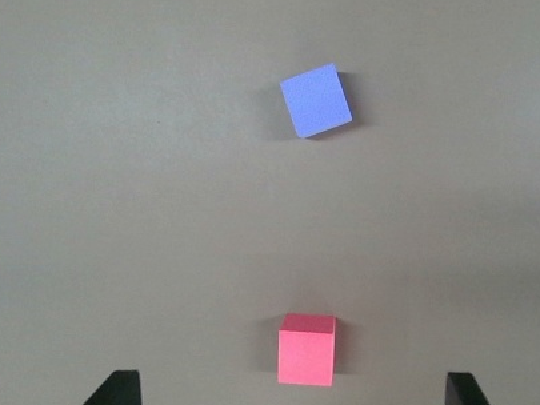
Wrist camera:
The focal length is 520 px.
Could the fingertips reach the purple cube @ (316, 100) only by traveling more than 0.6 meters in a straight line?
No
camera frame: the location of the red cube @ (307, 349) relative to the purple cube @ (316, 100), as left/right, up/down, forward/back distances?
0.011 meters to the left, 0.270 meters down, 0.035 meters forward
